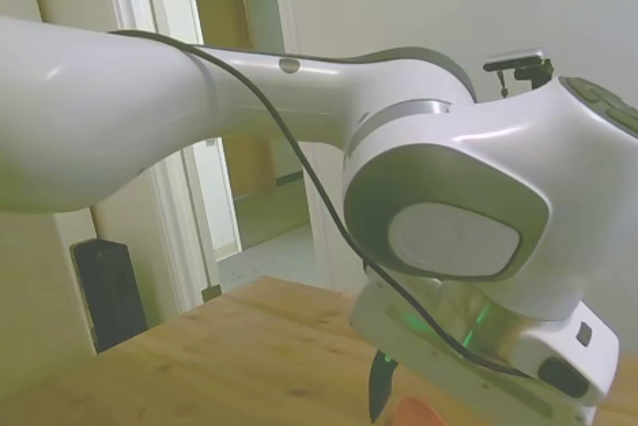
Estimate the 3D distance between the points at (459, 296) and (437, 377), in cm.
9.9
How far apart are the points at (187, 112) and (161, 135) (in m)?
0.027
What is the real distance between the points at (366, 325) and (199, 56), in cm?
24.9
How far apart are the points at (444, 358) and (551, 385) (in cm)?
8.3
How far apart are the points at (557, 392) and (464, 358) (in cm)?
7.0
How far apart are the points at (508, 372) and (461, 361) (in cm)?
3.5
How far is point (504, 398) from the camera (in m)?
0.397
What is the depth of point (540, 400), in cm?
38.3
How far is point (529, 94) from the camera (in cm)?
29.8
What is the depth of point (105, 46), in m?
0.293
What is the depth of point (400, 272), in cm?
41.2
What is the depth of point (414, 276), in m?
0.412
